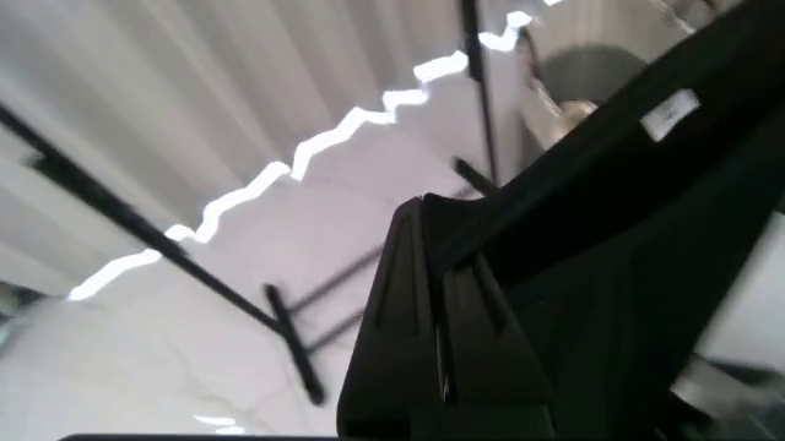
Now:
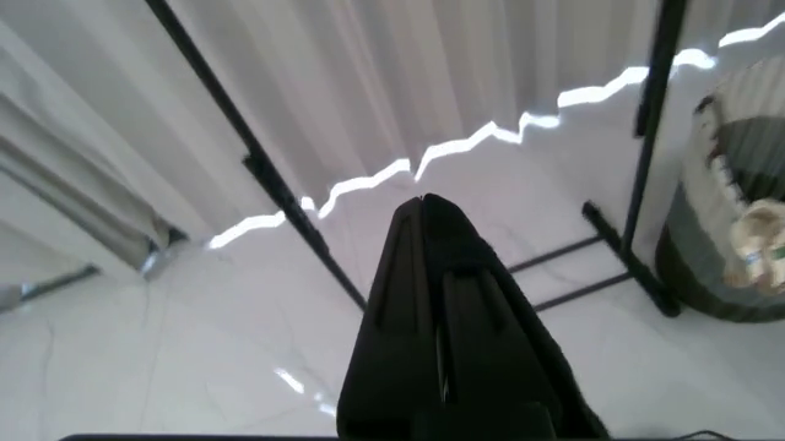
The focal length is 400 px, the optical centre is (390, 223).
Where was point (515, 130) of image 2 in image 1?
[383, 111]
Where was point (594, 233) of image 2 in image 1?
[467, 184]
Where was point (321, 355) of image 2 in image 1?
[225, 381]
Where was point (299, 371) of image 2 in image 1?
[203, 406]
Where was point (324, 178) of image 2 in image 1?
[194, 199]
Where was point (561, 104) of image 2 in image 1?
[422, 79]
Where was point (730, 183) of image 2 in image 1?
[548, 98]
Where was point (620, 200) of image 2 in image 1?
[486, 153]
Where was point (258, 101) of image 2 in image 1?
[90, 123]
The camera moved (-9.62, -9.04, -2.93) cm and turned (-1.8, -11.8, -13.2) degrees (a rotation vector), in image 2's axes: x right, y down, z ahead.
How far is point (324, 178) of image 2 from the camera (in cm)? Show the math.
Match in image 1: (194, 199)
Lens distortion: small
Corrected for the turn = (194, 199) rotated by (1.8, 11.8, 13.2) degrees = (298, 156)
Parallax in x = 298 - 324 = -26 px
Pixels from centre = 298 - 390 = -92 px
Depth = (focal length * move right - pixels from centre * move ahead) / parallax = (400 * (-9.62) - (-92) * (-2.93)) / (-26) = (-3848 - 269.56) / (-26) = -4117.56 / (-26) = 158.4 cm
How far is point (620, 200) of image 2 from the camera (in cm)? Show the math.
Match in image 1: (486, 153)
Lens distortion: small
Corrected for the turn = (486, 153) rotated by (1.8, 11.8, 13.2) degrees = (596, 170)
Parallax in y = 170 - 200 = -30 px
Pixels from centre = 170 - 223 = -53 px
Depth = (focal length * move down - pixels from centre * move ahead) / parallax = (400 * (-9.04) - (-53) * (-2.93)) / (-30) = (-3616 - 155.29) / (-30) = -3771.29 / (-30) = 125.7 cm
